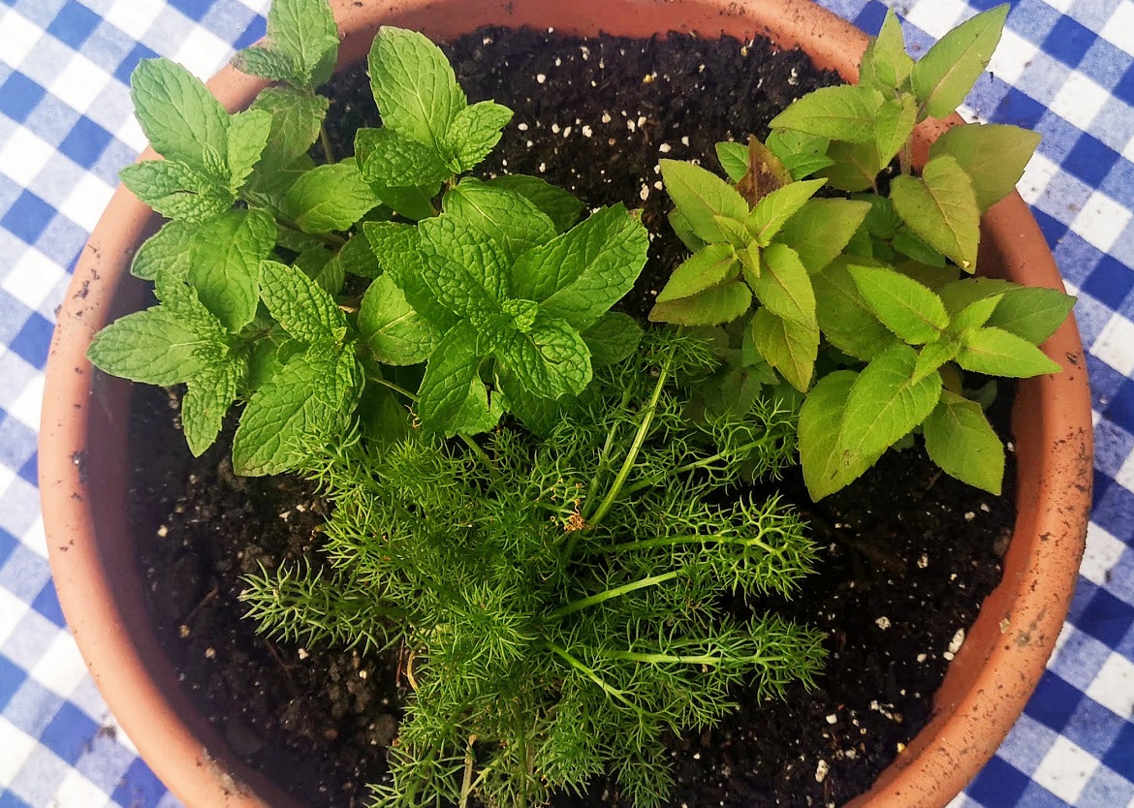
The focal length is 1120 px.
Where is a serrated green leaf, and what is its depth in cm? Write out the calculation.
Location: (584, 266)
Opposite edges: (527, 299), (645, 231)
Apparent size = √((645 - 527)² + (299 - 231)²) = 136 px
True size ≈ 4.3 cm
Distance = focal length × true size / apparent size = 1120 × 4.3 / 136 = 35.4 cm
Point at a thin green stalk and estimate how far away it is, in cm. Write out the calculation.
Location: (613, 594)
Opposite edges: (548, 615), (678, 572)
Apparent size = √((678 - 548)² + (615 - 572)²) = 137 px
True size ≈ 4.7 cm
Distance = focal length × true size / apparent size = 1120 × 4.7 / 137 = 38.4 cm
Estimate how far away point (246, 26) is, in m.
0.531
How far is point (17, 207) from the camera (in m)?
0.532
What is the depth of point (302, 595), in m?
0.391
